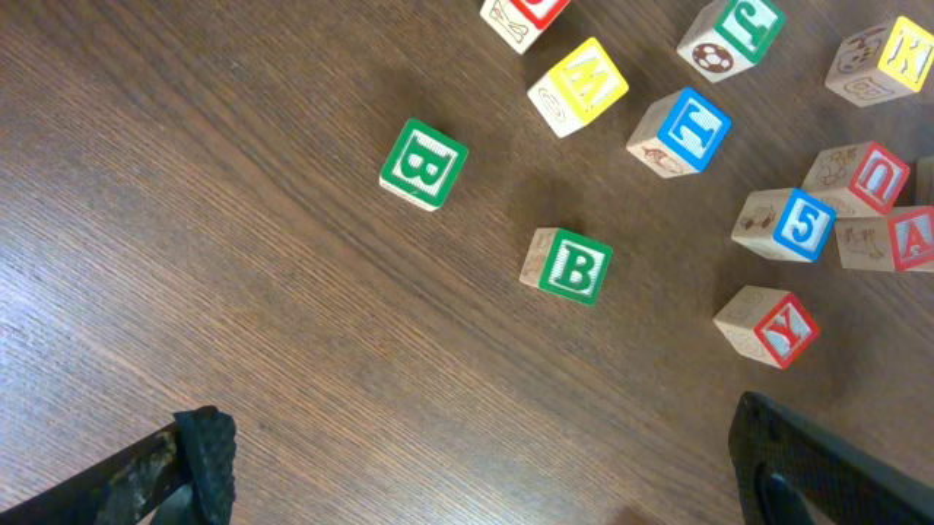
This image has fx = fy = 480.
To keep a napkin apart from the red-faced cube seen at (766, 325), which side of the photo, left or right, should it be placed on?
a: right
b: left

b

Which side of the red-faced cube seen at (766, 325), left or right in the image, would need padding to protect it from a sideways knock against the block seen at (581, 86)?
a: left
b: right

a

